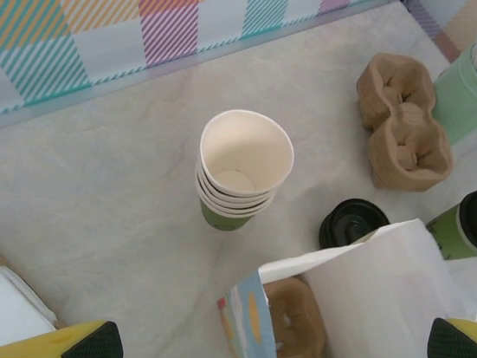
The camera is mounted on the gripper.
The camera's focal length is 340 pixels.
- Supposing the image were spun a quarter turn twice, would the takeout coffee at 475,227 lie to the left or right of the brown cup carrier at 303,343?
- left
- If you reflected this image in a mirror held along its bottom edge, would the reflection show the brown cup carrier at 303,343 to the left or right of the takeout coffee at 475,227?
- left
